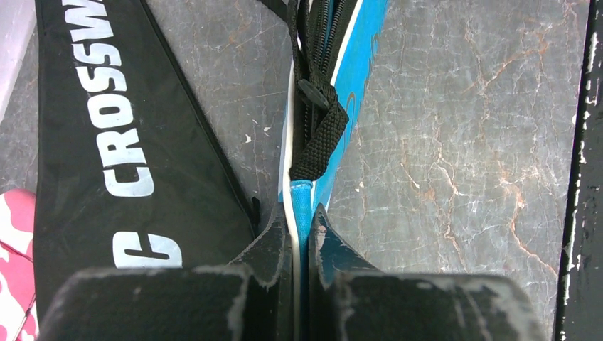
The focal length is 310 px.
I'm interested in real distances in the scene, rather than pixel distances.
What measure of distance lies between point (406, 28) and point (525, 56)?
13.5cm

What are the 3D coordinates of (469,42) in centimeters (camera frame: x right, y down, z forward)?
(18.8, -14.8, 35.1)

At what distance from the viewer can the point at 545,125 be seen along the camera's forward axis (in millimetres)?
327

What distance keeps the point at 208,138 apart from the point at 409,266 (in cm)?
26.5

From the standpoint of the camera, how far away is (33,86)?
41.8 centimetres

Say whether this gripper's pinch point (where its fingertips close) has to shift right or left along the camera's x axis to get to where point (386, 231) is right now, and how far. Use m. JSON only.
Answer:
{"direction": "right", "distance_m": 0.088}

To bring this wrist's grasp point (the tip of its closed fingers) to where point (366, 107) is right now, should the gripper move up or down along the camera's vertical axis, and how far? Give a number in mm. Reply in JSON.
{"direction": "up", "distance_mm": 92}

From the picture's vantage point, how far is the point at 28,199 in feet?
1.125

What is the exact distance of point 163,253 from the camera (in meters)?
0.322

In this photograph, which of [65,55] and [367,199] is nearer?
[367,199]

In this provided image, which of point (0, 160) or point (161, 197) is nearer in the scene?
point (161, 197)

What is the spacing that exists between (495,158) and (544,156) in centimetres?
4.9

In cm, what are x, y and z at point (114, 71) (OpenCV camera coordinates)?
(-23.2, -12.1, 36.8)

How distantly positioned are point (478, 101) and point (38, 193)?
0.498 metres

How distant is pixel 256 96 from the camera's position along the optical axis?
37.3 cm

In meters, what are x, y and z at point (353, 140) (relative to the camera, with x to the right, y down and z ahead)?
(0.054, -0.036, 0.351)

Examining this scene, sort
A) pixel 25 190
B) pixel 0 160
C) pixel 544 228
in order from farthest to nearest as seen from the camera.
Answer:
pixel 0 160 > pixel 25 190 > pixel 544 228

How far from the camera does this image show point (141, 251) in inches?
12.64

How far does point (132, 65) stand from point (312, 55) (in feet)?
1.122

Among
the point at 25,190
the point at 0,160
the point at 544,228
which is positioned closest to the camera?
the point at 544,228

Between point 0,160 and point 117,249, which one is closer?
point 117,249

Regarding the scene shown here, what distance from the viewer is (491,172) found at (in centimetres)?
32.7

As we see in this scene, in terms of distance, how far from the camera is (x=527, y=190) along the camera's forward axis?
320 mm

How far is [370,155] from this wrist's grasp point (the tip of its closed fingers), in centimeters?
21.3

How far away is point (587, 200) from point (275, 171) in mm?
327

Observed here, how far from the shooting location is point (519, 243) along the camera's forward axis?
1.029 ft

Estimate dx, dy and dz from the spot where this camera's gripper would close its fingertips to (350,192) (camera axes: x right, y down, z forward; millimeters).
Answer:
(51, 5, 193)
